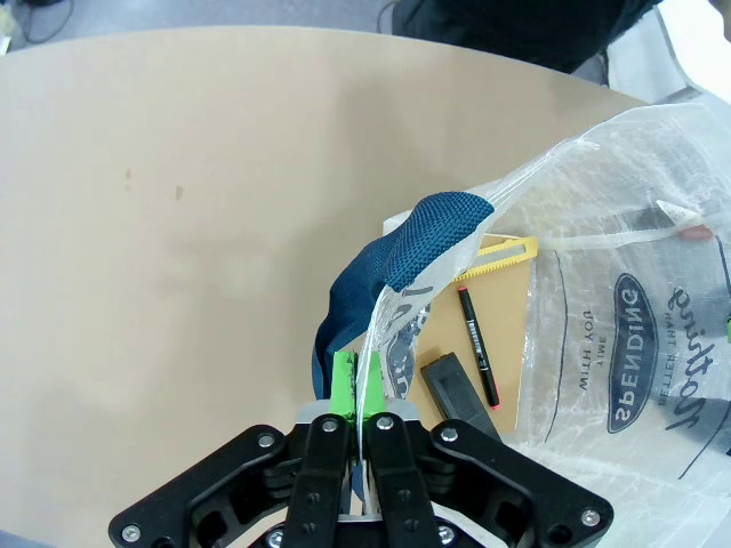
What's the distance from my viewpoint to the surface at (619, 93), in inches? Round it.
18 inches
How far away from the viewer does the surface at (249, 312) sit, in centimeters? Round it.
37 centimeters
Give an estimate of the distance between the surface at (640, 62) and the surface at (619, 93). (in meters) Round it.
1.09 meters
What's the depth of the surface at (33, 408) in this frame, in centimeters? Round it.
32 centimeters
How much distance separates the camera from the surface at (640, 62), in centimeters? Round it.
114 centimeters
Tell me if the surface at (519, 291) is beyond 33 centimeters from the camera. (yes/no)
Yes
